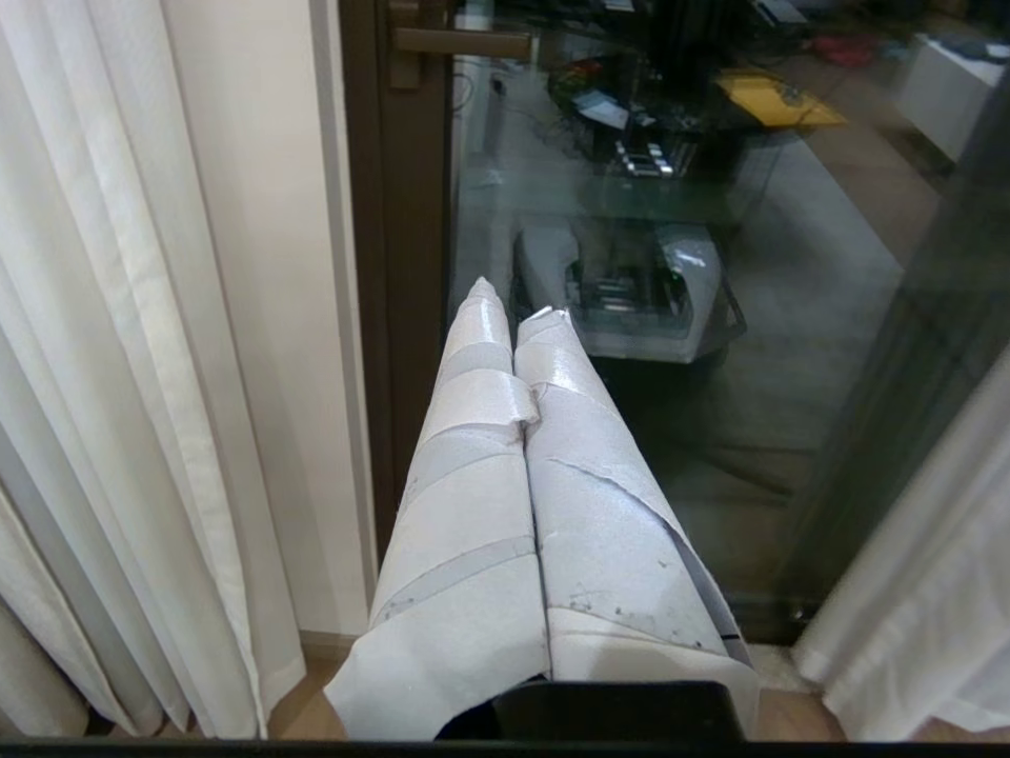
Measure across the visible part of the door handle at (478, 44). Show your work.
Real size ≈ 11.8 cm
Opposite edges: (390, 44), (530, 44)
Size in pixels = 530 - 390 = 140 px
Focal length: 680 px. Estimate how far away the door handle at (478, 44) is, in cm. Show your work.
Depth = focal length · real size / size in pixels = 680 · 11.8 / 140 = 57.3 cm
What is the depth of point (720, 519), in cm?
109.5
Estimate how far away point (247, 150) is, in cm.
59.8
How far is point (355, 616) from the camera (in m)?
1.127
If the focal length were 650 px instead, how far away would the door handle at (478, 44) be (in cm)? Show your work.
Depth = focal length · real size / size in pixels = 650 · 11.8 / 140 = 54.8 cm
